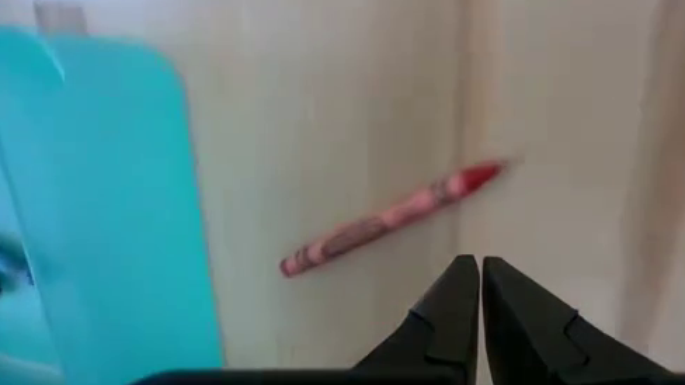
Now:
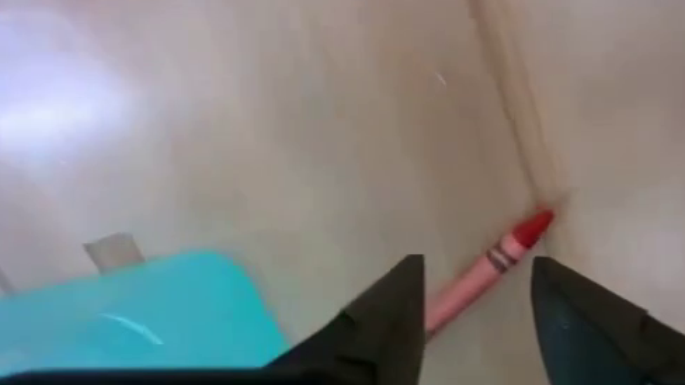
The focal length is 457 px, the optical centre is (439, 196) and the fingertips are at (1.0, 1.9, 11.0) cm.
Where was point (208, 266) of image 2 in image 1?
[147, 62]
